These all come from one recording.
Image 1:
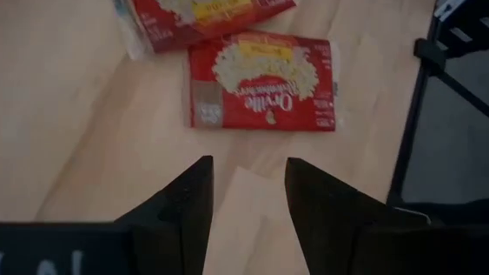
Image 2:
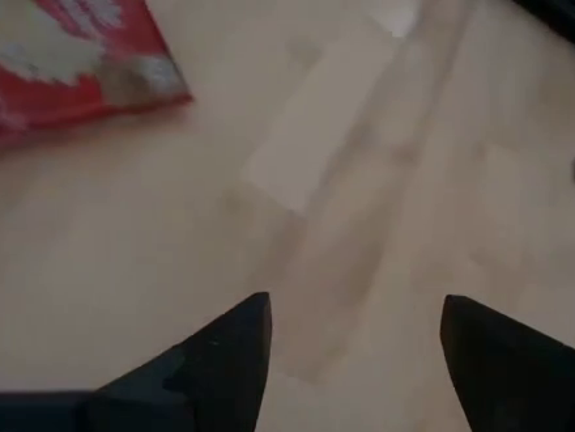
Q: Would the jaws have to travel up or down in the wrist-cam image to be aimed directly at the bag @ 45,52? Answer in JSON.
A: {"result": "up"}
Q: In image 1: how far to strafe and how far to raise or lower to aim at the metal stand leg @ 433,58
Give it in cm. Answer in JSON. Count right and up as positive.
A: {"right_cm": 28.0, "up_cm": 0.4}
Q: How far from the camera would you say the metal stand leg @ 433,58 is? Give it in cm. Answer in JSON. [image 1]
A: {"result_cm": 39.1}
